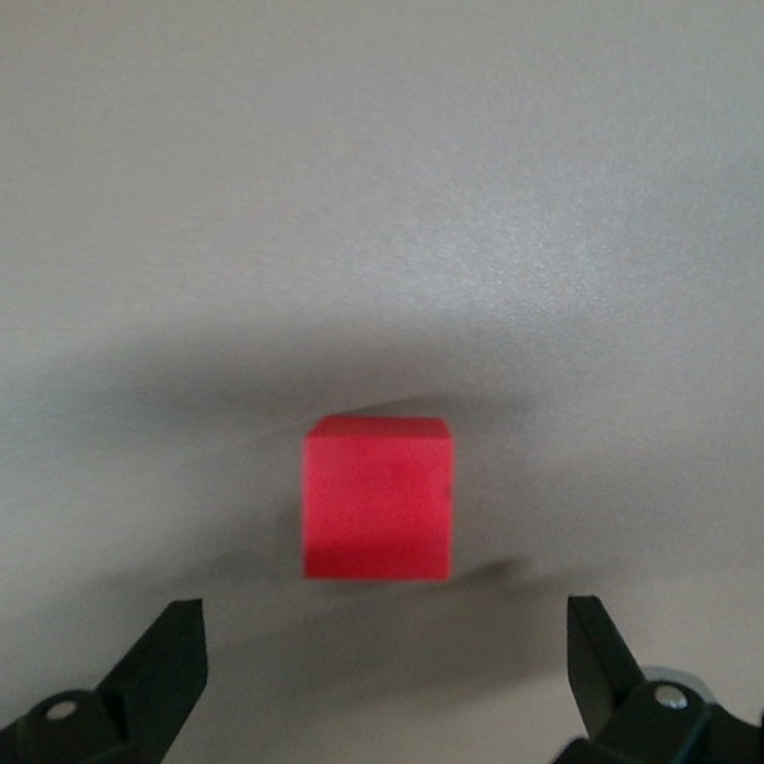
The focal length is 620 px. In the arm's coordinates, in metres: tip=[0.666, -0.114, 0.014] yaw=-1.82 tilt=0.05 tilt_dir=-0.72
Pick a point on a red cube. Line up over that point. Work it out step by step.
Red cube: pixel (378, 497)
Where the gripper would land: (388, 581)
Error right in the picture ≈ -0.001 m
Error up in the picture ≈ 0.034 m
Picture right, in the arm's axes = (cos(yaw), sin(yaw)) = (cos(-1.82), sin(-1.82)) = (-0.247, -0.969)
Picture up, in the arm's axes = (-sin(yaw), cos(yaw)) = (0.969, -0.247)
Move = error right * picture right + error up * picture up = -0.001 * (-0.247, -0.969) + 0.034 * (0.969, -0.247) = (0.033, -0.007) m
Target = tip + move = (0.666, -0.114) + (0.033, -0.007) = (0.699, -0.121) m
Distance to move = sqrt(0.033^2 + (-0.007)^2) = 0.034 m
Lined up before moving (within 0.02 m)? 0.034 >= 0.02, so no
